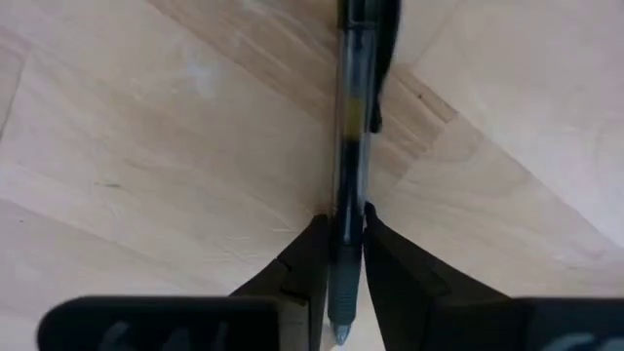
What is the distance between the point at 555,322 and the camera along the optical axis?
0.115 feet

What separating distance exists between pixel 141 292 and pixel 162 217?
0.03 m

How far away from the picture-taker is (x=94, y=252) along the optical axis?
103 millimetres

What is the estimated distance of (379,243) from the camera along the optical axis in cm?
8.6

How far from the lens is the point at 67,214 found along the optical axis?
3.78 inches

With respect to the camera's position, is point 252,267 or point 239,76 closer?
point 239,76

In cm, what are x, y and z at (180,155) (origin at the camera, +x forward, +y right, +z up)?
(9.4, -4.0, 0.7)

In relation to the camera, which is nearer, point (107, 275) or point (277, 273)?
point (277, 273)

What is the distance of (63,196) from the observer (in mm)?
94

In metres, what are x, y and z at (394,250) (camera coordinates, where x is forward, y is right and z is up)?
(0.079, 0.020, -0.018)

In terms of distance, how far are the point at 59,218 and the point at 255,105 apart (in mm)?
70

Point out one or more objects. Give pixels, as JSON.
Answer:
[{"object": "clear barrel", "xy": [351, 128]}]

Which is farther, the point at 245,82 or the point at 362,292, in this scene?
the point at 362,292

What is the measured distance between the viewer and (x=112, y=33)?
7.9cm

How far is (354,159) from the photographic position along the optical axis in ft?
0.31

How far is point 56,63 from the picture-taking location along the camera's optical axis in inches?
3.13

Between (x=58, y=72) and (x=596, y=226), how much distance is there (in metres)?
0.18

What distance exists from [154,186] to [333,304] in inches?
2.86
